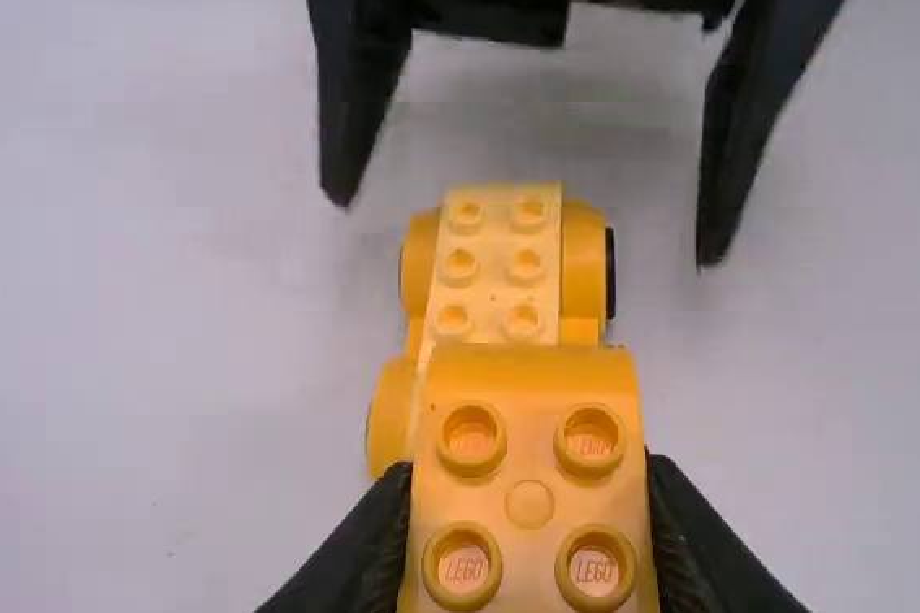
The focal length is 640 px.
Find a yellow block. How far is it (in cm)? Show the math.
Location: (530, 526)
Edges: (412, 495), (646, 495)
Apparent span = 646 - 412 = 234 px
True span ≈ 3.1 cm
Depth = focal length * true span / apparent span = 640 * 3.1 / 234 = 8.5 cm
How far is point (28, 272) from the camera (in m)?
0.22
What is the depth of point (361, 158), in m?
0.17
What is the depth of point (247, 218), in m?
0.23
